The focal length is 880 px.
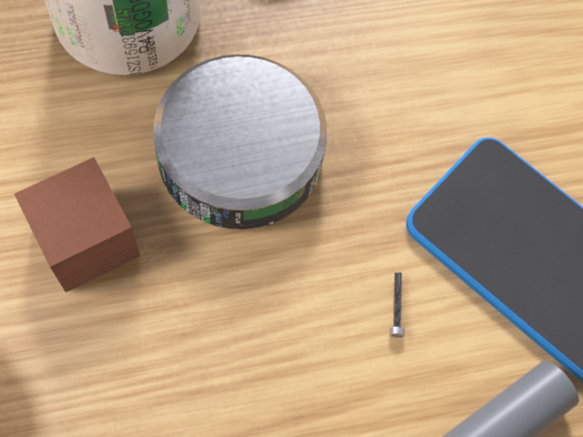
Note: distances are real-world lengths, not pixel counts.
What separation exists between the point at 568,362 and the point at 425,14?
0.21 m

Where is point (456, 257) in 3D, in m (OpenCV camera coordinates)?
(0.082, 0.019, 0.438)

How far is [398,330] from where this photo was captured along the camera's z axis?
42.3 centimetres

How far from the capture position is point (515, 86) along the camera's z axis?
486mm

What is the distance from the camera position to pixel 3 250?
43.4 centimetres

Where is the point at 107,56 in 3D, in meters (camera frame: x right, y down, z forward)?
(-0.094, -0.083, 0.451)

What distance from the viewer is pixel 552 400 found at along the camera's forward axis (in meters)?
0.40

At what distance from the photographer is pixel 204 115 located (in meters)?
0.43

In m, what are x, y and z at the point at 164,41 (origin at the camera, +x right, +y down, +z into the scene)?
(-0.065, -0.091, 0.452)

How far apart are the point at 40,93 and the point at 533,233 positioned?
266 millimetres

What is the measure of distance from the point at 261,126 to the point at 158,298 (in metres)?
0.10

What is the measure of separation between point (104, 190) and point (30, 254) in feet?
0.19

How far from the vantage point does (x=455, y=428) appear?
1.312 ft

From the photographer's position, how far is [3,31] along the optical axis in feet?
1.57

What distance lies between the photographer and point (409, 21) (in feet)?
1.63

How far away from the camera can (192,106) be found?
1.411 feet

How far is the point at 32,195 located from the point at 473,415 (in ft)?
0.74

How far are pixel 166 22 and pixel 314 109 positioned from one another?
86 millimetres
